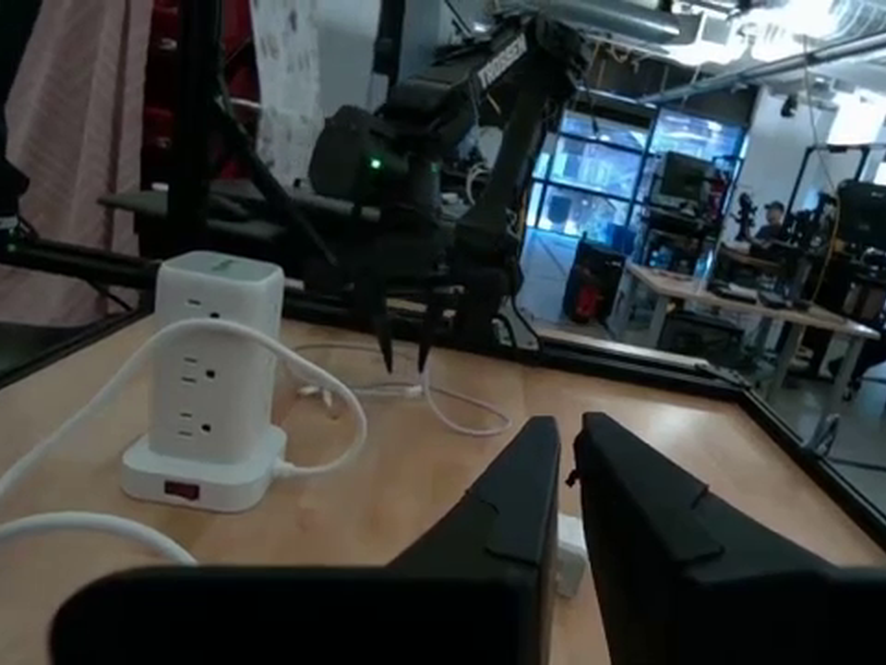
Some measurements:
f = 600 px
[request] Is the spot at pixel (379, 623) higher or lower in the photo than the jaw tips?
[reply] lower
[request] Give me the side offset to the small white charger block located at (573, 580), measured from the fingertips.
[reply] 2.9 centimeters right
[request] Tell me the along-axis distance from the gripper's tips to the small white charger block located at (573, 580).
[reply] around 19.4 centimeters
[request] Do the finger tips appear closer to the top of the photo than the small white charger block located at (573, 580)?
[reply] yes
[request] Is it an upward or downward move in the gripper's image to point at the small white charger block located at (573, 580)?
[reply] down
